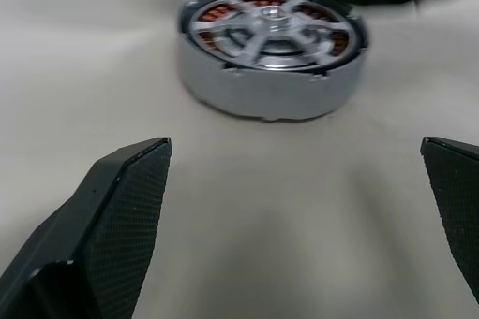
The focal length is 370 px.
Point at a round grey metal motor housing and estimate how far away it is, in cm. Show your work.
Position in the image: (272, 52)
Edges: (179, 51), (366, 51)
Size in the image = 366 − 179 = 187 px
Real size ≈ 8.4 cm
Distance from the camera = focal length × real size / size in the image = 370 × 8.4 / 187 = 16.6 cm
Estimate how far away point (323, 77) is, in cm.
15.5
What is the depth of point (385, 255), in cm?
12.1
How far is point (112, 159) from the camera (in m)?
0.079
